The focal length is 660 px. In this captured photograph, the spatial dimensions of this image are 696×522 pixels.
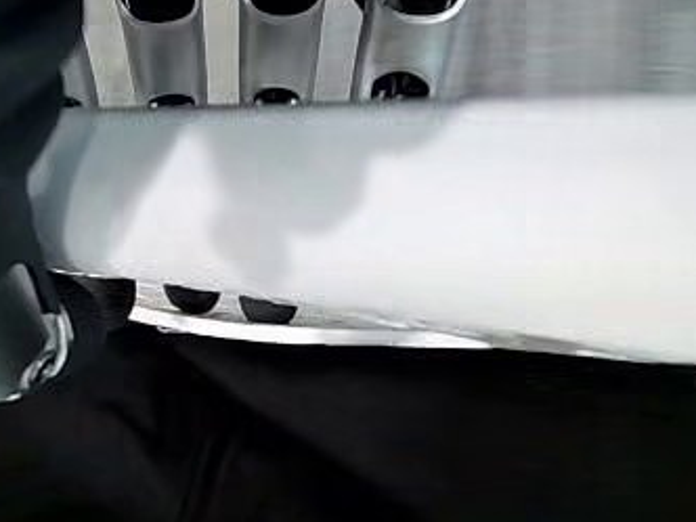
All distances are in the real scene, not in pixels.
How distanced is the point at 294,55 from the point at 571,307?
0.086m

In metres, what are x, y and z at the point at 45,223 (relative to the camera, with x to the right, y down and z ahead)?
(-0.050, -0.006, 0.103)

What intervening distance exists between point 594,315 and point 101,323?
0.079 m

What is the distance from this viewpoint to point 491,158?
0.289 ft

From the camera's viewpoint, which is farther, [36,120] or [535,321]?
[535,321]

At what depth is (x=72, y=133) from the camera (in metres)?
0.098

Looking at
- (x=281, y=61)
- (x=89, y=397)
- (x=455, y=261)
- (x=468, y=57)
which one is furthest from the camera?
(x=468, y=57)

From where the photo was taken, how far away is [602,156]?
0.281 ft

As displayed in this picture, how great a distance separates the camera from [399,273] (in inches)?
3.81

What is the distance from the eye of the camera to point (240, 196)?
0.321 feet

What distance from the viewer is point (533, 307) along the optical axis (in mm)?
96

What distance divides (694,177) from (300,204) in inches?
1.86

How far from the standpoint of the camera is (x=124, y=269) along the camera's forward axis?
107mm

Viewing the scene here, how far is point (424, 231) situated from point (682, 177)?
0.097 ft

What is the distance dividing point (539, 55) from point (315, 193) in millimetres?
608

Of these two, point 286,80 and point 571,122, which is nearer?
point 571,122

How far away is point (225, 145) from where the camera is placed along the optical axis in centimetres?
9.8

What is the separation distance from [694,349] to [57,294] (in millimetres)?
91

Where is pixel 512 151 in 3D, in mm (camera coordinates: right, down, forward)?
(20, -13, 87)

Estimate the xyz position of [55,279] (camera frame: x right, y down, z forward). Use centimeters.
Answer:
(-4.9, 0.3, 10.4)

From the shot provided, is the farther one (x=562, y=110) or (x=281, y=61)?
(x=281, y=61)

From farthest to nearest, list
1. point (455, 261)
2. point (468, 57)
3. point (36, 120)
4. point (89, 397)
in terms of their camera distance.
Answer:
point (468, 57), point (89, 397), point (455, 261), point (36, 120)

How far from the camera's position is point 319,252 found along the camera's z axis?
98 mm
